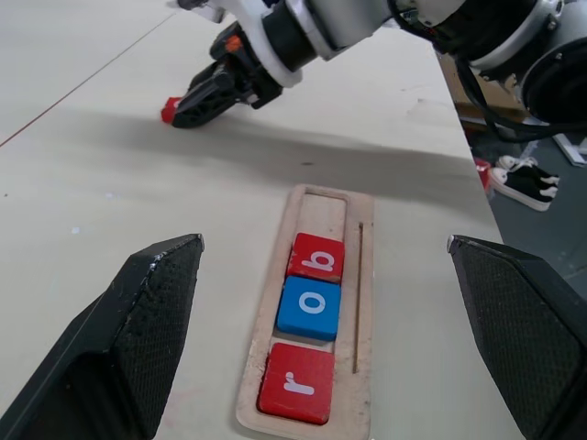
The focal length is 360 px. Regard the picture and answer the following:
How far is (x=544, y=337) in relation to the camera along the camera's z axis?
2.58 inches

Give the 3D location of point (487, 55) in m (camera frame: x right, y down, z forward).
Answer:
(0.135, -0.118, 0.248)

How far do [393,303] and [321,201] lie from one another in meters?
0.09

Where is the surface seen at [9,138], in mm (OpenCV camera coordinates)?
(-214, -65, 267)

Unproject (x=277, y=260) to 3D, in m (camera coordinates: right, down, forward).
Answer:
(-0.010, 0.022, 0.212)

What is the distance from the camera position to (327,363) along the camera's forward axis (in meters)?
0.17

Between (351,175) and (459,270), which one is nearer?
(459,270)

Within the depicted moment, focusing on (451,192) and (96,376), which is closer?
(96,376)

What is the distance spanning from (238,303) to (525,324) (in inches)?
5.65

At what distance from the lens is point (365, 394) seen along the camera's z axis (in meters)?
0.16

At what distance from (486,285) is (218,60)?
0.26m

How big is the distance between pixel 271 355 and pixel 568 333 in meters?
0.13

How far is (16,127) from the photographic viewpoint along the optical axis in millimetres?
278

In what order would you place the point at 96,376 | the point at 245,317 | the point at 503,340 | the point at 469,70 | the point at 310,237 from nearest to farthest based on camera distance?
the point at 96,376 < the point at 503,340 < the point at 245,317 < the point at 310,237 < the point at 469,70

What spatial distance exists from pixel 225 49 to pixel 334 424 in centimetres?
25.6

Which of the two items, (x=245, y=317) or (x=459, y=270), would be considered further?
(x=245, y=317)

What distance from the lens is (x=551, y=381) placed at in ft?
0.21

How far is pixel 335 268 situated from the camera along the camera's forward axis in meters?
0.21

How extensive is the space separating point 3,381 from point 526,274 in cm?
19.5

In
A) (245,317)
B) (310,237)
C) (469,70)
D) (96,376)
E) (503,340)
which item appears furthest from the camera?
(469,70)

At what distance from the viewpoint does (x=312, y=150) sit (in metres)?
0.30

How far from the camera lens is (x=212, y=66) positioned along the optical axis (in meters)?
0.28

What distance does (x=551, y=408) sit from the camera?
2.52 inches
